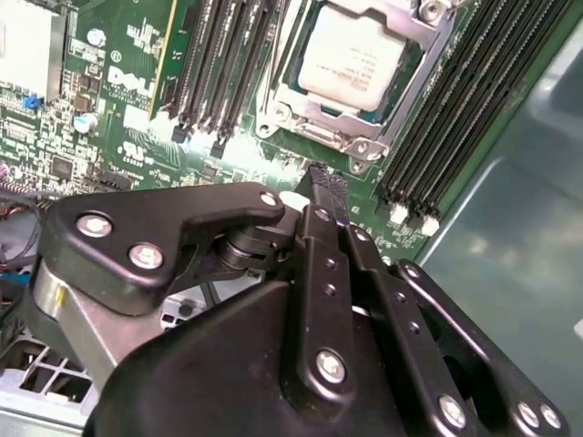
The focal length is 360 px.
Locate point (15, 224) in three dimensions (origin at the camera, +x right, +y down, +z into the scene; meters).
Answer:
(-0.183, 0.005, 0.238)

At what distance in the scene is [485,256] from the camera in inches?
7.00

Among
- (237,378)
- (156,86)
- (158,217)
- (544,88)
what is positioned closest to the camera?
(237,378)

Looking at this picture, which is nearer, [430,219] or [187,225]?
[187,225]

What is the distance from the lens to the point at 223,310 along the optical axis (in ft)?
0.236

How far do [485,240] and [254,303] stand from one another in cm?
14.9

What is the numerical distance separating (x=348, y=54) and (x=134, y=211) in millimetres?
134

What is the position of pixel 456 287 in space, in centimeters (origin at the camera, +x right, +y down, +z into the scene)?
(8.8, 3.7, 19.0)

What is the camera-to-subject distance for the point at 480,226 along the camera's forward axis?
189 mm

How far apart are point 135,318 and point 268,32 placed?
151 mm

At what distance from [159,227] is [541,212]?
156 mm

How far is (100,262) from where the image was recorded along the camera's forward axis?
6.4cm

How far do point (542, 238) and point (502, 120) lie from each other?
73 mm

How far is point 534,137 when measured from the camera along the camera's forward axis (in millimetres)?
174

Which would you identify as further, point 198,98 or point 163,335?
point 198,98

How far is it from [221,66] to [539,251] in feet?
0.546

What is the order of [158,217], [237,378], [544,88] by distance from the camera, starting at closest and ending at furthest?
[237,378] < [158,217] < [544,88]

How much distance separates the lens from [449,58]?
0.579 ft

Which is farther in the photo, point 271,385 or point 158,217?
point 158,217

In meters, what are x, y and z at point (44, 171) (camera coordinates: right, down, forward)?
(-0.145, -0.027, 0.211)

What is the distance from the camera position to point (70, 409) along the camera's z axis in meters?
0.191

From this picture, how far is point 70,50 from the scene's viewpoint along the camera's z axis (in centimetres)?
18.0

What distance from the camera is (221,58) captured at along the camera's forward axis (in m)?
0.177
